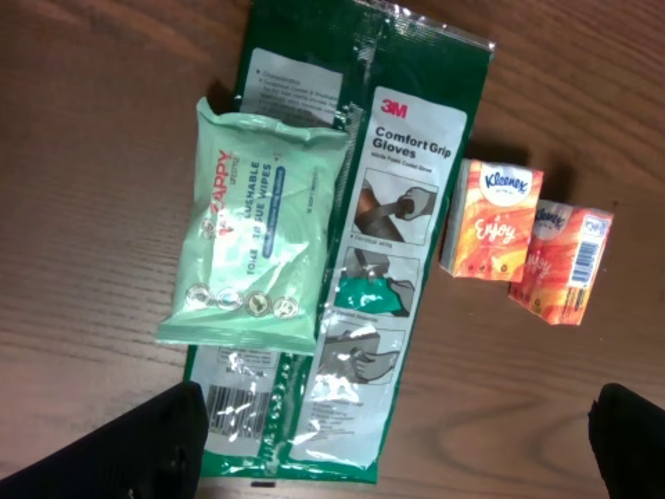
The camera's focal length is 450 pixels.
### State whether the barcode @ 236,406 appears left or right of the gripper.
left

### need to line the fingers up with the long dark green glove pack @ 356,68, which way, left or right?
left

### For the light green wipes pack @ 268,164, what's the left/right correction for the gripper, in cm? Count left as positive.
6.4

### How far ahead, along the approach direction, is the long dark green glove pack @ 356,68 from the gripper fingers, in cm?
19.8

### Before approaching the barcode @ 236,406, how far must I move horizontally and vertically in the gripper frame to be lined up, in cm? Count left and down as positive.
(9.7, 13.3)

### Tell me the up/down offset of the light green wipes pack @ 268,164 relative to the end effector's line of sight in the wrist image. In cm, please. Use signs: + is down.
-1.2

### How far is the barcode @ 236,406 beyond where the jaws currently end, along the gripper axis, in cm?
13.2

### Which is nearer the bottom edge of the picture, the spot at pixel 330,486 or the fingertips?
the spot at pixel 330,486

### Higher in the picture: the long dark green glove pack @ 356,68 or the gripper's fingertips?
the long dark green glove pack @ 356,68

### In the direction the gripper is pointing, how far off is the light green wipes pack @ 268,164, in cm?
15.1

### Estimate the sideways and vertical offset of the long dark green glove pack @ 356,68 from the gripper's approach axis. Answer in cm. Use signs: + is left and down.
(2.2, -5.3)

